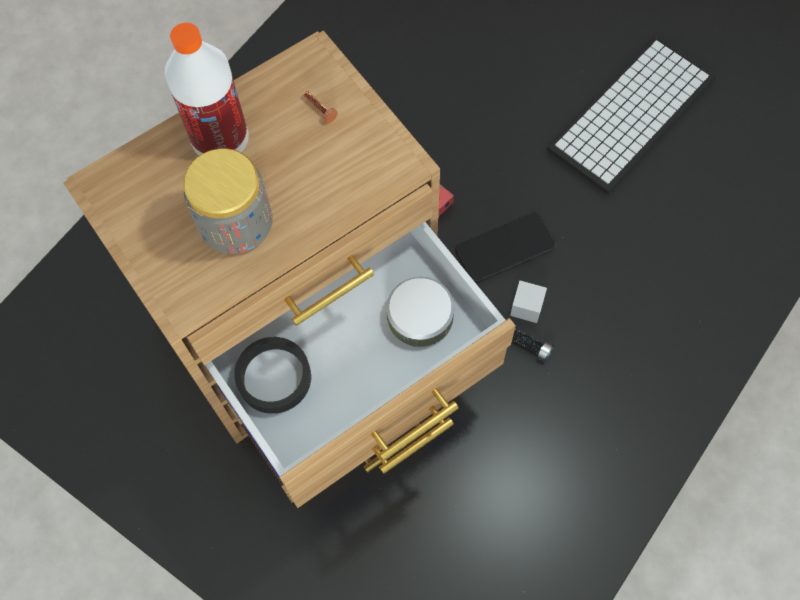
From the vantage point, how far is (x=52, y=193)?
2.62 metres

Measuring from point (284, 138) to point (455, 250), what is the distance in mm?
490

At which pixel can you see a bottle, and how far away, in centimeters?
[204, 92], 105.1 centimeters

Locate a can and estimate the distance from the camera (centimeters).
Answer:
[420,311], 124.1 centimeters

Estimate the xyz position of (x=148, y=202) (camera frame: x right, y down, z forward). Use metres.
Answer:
(-0.292, -0.113, 1.157)

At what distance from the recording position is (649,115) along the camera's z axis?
66.43 inches

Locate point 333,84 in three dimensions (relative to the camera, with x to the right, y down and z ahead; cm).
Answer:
(-8.1, -26.3, 121.6)

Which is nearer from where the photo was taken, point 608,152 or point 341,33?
point 608,152

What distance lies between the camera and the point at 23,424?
1.51 meters

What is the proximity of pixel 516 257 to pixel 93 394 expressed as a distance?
693 mm

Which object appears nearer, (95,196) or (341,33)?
(95,196)

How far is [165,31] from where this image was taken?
2.82 metres

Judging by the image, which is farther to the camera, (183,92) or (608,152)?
(608,152)

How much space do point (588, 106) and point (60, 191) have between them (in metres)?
1.53

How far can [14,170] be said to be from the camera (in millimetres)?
2653

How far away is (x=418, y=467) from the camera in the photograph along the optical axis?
147.5cm

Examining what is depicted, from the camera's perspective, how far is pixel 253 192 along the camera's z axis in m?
1.05

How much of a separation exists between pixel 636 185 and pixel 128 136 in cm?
155.0

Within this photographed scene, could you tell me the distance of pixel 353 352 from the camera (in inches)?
49.57
